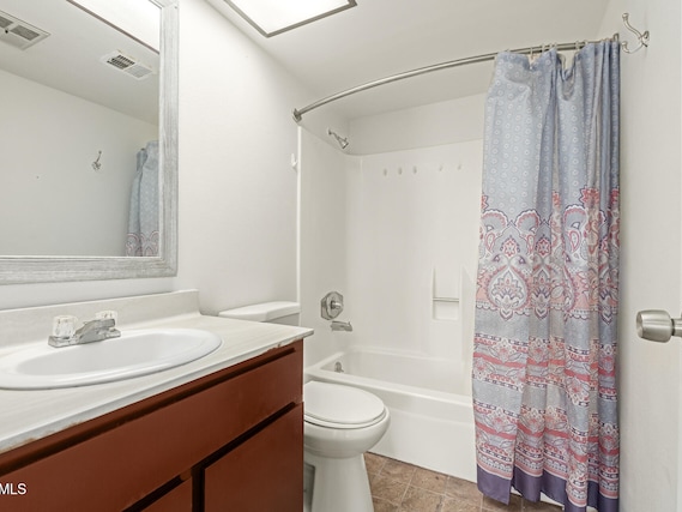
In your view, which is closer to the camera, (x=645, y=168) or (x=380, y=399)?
(x=645, y=168)

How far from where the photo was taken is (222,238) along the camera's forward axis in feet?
4.97

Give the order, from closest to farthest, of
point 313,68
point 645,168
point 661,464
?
point 661,464 < point 645,168 < point 313,68

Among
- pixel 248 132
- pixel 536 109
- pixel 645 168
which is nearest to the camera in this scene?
pixel 645 168

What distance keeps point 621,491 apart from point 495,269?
3.00ft

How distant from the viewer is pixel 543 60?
1429mm

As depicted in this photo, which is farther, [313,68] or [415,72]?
[313,68]

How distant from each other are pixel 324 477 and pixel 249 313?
75 cm

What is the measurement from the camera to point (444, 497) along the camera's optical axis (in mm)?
1547

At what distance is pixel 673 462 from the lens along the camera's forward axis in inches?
33.2

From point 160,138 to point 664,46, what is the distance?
5.18 feet

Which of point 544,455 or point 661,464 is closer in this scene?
point 661,464

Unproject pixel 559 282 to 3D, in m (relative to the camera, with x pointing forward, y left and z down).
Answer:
(1.38, -0.87, 0.11)

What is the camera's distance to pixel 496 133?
1434mm

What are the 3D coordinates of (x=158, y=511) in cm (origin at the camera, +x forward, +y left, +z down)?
(63, 36, 50)

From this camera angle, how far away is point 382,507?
1.48 meters

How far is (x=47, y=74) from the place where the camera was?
3.09 feet

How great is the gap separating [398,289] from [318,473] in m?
1.48

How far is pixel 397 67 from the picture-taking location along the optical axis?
6.62ft

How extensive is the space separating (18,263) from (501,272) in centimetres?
162

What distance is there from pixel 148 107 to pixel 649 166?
1690mm

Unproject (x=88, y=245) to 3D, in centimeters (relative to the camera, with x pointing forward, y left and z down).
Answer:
(103, 81, -4)

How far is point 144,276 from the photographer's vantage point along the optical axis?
1170mm
